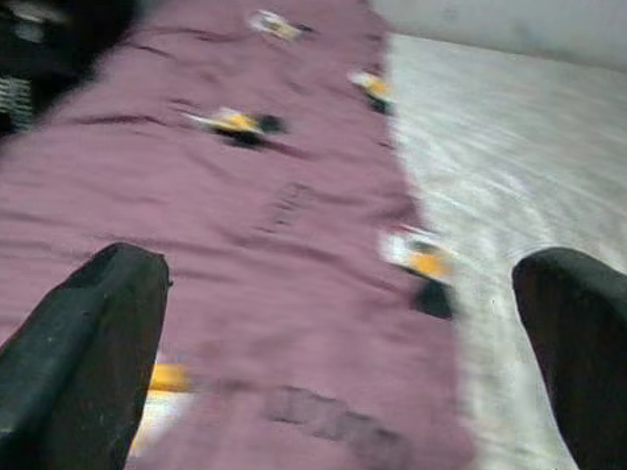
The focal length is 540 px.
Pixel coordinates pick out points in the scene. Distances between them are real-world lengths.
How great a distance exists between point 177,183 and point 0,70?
0.71m

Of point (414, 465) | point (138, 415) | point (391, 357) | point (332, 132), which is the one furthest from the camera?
point (332, 132)

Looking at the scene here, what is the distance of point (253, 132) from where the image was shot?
0.74 metres

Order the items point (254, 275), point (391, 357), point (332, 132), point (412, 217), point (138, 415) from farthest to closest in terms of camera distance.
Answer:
1. point (332, 132)
2. point (412, 217)
3. point (254, 275)
4. point (391, 357)
5. point (138, 415)

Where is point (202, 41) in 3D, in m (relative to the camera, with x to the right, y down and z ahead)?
(-0.212, -0.367, 1.011)

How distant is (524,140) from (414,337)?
586 millimetres

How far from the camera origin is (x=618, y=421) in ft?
0.24

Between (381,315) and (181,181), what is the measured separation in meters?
0.29

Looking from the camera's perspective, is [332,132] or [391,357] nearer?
[391,357]

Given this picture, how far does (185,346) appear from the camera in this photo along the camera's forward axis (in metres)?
0.41

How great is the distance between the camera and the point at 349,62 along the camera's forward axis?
3.336 ft

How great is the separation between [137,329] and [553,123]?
1.07 m

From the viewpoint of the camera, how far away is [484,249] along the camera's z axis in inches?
24.85

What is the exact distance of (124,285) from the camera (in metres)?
0.08

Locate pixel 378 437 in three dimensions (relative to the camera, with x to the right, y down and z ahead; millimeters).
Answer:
(40, 125, 331)

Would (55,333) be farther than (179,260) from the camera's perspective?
No

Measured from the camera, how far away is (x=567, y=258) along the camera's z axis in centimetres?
9.1

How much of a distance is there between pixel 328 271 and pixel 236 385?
0.644 ft

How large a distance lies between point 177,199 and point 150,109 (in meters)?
0.24

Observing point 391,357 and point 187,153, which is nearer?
point 391,357

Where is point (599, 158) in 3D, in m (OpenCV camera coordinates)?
(0.477, -0.127, 0.901)

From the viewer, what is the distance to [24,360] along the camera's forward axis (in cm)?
6.0

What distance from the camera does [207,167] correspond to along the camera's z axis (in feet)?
2.14
